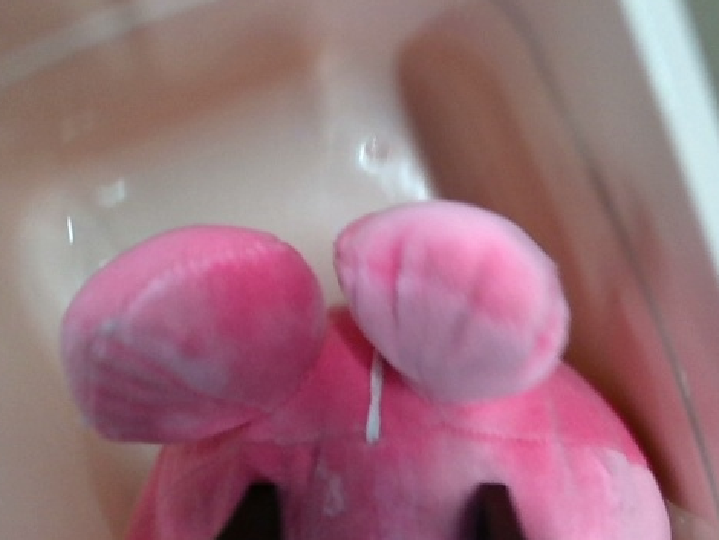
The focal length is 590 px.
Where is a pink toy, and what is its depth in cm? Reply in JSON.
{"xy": [426, 392], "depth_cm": 15.7}
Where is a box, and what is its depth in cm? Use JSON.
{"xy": [130, 86], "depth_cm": 22.5}
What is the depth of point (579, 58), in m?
0.157
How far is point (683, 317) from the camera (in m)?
0.163
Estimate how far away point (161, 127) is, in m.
0.240
